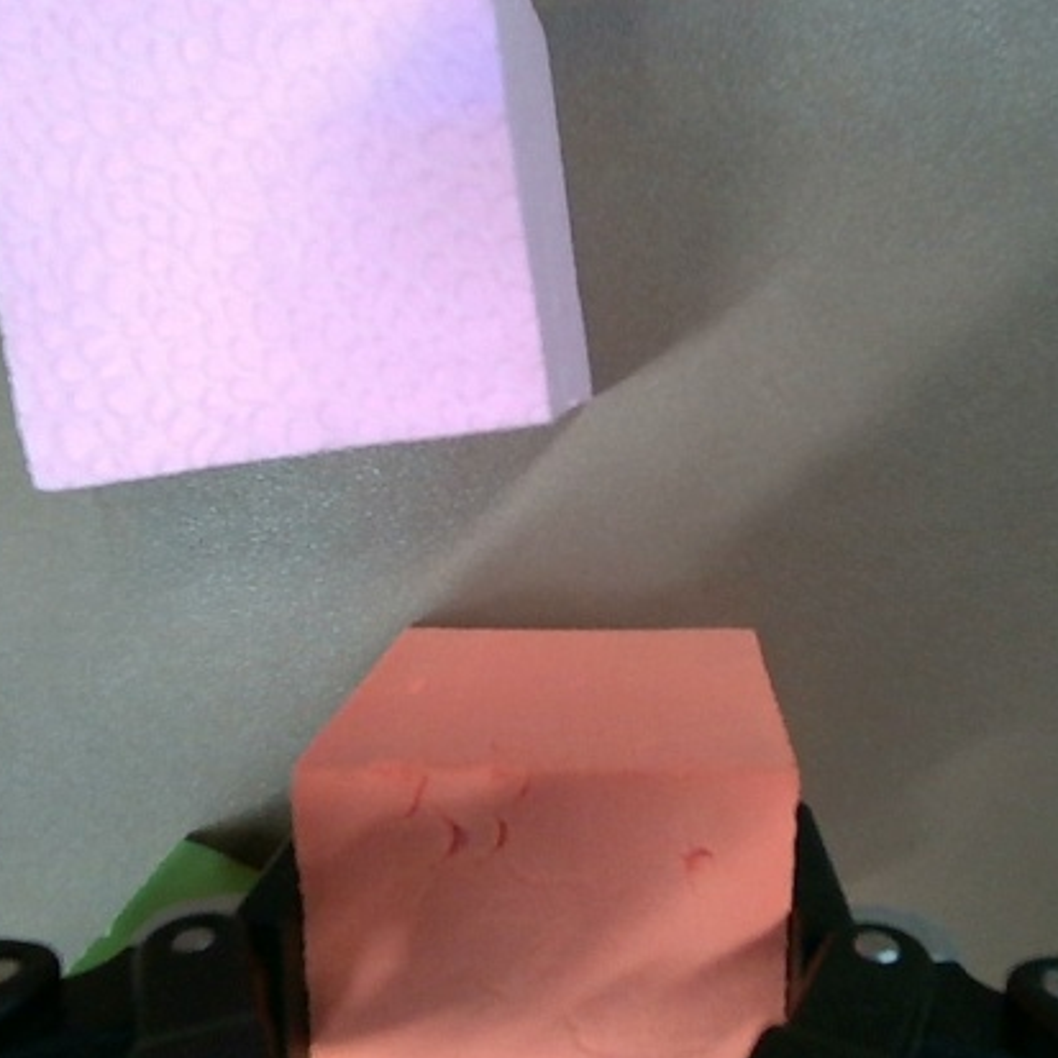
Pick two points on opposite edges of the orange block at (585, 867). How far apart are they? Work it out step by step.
True size: about 6.0 cm
Edge pixels: (301, 867), (790, 867)
Size in pixels = 790 - 301 = 489 px
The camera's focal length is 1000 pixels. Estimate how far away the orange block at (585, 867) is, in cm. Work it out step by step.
Depth = focal length * true size / size in pixels = 1000 * 6.0 / 489 = 12.3 cm
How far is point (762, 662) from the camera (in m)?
0.16
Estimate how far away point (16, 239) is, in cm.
10.8
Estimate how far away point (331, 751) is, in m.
0.13
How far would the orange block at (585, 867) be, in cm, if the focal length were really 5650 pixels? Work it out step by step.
Depth = focal length * true size / size in pixels = 5650 * 6.0 / 489 = 69.3 cm
